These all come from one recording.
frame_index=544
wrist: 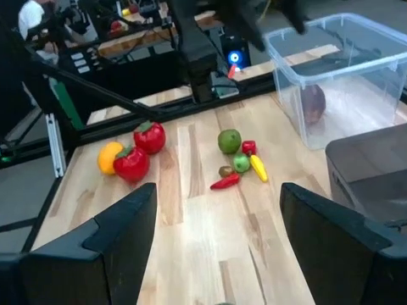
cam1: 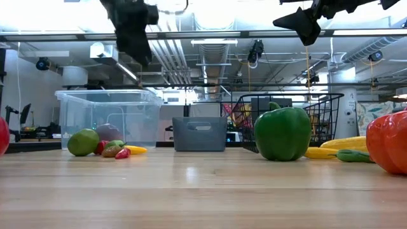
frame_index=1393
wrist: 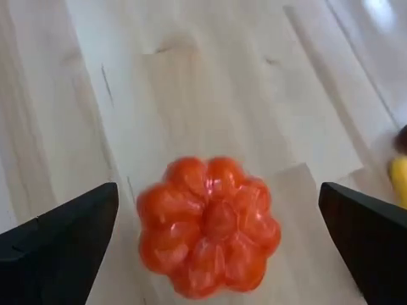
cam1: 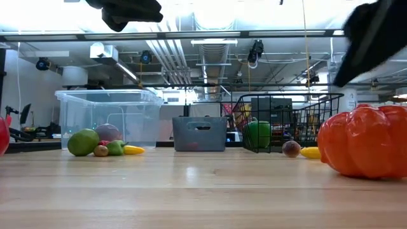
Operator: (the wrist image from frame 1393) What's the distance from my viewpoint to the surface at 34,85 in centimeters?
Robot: 20.4 centimetres
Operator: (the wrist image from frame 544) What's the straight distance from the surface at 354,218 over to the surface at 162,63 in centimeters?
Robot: 164.5 centimetres
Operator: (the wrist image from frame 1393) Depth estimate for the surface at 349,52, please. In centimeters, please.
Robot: 24.3 centimetres
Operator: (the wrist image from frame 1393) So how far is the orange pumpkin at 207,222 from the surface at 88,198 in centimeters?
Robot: 6.6 centimetres
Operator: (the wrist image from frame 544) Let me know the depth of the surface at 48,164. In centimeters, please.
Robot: 69.6 centimetres
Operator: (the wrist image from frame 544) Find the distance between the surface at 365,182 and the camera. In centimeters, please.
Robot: 40.7 centimetres
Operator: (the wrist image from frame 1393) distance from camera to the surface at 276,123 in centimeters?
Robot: 21.8 centimetres
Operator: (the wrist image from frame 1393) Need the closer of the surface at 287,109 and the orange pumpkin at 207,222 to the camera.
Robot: the orange pumpkin at 207,222
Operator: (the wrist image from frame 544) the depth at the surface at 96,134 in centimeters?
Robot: 71.3 centimetres
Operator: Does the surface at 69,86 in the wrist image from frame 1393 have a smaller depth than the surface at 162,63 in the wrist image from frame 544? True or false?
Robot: true
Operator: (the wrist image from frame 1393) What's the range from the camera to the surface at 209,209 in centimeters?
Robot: 13.8 centimetres
